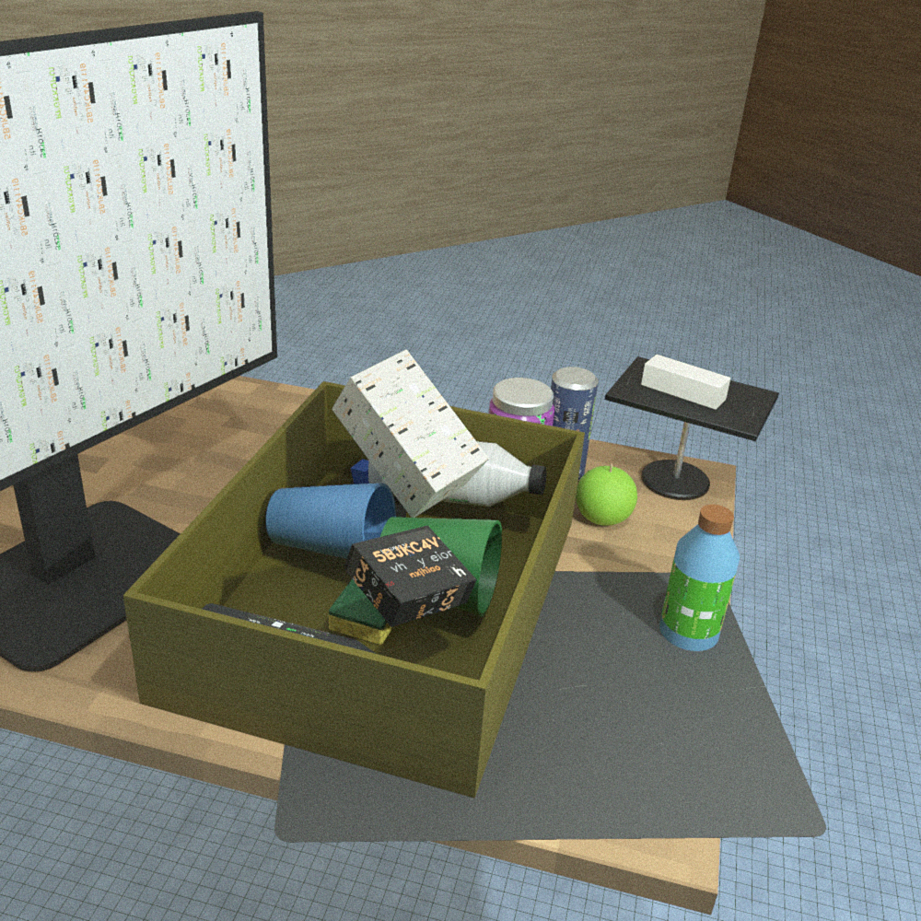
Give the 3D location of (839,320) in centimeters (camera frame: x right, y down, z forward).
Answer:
(129.9, -47.8, 340.2)

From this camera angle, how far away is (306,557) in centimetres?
103.3

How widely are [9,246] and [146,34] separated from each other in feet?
0.701

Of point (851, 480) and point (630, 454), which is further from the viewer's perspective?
point (851, 480)

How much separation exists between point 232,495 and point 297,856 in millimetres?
801

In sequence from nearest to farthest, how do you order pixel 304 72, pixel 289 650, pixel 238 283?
pixel 289 650
pixel 238 283
pixel 304 72

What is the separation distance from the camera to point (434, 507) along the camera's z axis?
1126 millimetres

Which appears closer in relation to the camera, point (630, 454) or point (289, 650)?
point (289, 650)

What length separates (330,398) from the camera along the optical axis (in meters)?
1.119

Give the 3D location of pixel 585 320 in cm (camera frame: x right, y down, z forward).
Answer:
(41.1, -46.0, 327.2)

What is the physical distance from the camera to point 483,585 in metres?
0.972

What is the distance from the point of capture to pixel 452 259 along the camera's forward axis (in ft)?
12.076

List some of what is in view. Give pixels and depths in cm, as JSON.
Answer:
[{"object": "box", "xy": [409, 575], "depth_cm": 83.5}]

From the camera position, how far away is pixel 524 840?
76.0cm

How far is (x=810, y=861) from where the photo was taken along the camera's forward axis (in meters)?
1.547

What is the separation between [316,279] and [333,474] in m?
2.380

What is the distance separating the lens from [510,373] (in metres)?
2.914

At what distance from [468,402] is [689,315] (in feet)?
3.381
